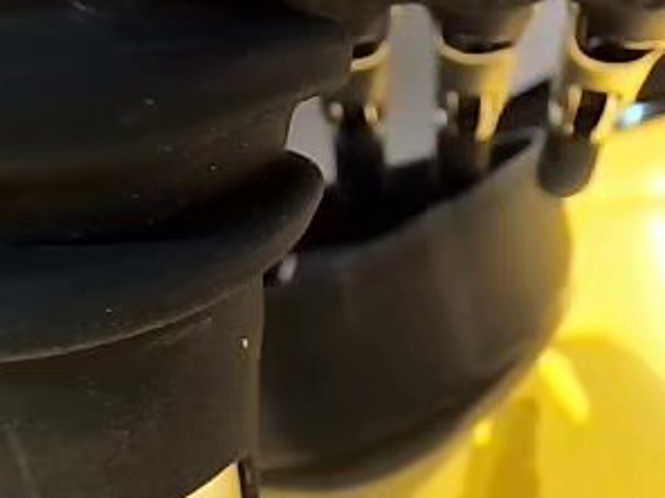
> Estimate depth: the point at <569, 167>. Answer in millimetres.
149
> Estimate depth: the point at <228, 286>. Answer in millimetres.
64
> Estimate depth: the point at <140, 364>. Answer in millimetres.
66
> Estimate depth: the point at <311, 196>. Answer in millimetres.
72
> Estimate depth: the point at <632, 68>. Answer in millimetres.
126
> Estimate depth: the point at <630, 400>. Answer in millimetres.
160
